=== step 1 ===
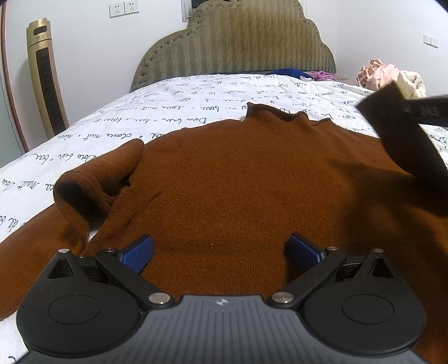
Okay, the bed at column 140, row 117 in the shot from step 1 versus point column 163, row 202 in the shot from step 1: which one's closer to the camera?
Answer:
point column 163, row 202 in the shot from step 1
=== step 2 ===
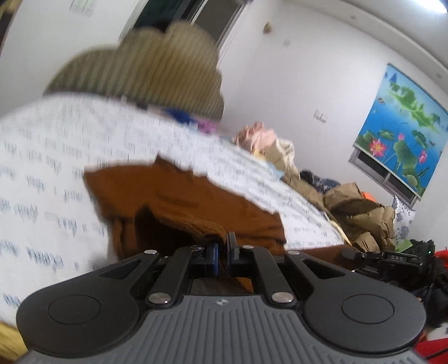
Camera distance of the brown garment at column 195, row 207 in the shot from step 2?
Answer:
42.8 centimetres
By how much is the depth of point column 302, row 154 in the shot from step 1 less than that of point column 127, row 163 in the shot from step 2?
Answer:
19.9 centimetres
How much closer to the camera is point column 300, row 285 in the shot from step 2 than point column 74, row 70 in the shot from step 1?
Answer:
74.5 centimetres
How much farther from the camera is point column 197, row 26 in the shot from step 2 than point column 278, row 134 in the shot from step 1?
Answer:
113.5 centimetres
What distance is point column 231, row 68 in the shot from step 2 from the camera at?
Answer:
226.5 centimetres
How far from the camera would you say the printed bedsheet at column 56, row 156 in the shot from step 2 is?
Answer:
30.9 centimetres
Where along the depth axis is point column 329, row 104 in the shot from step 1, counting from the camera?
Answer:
46.6 centimetres
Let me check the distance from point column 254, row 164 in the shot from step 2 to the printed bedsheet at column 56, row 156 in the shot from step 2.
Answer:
81.9 centimetres
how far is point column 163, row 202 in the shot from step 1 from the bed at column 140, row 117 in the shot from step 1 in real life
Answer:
26.0 centimetres
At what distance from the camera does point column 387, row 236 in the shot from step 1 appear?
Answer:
13.1 centimetres
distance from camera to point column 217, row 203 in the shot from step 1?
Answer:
17.6 centimetres
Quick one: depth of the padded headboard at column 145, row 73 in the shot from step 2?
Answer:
134.6 centimetres
